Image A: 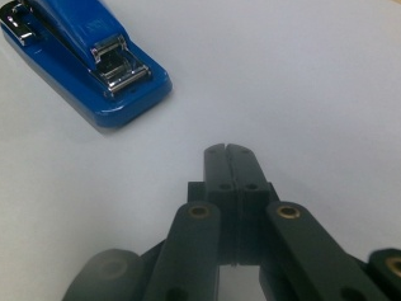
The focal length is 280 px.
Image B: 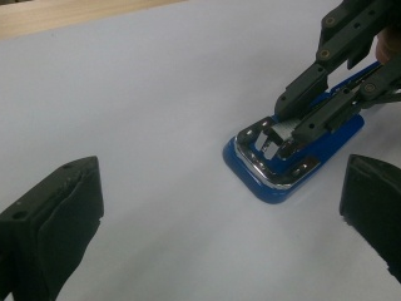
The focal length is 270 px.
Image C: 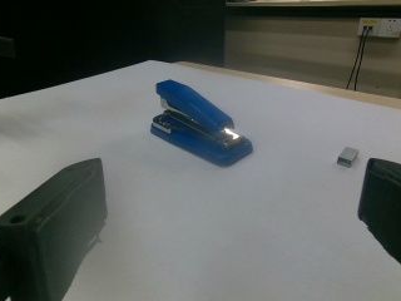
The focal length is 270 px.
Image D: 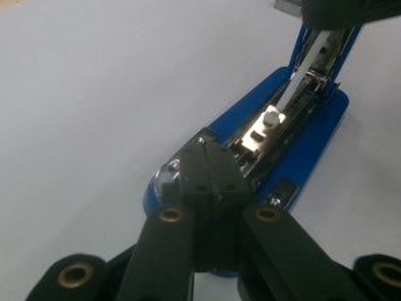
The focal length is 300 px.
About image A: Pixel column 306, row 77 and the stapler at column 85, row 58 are 13.2 centimeters apart.
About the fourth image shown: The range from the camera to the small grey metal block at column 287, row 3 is 25.7 centimeters.
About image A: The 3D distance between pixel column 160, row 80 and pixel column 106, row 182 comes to 6.4 centimeters.
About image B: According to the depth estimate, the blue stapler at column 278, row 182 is 18.1 centimeters from the camera.
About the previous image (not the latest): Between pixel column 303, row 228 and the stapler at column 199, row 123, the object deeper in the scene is the stapler at column 199, row 123.
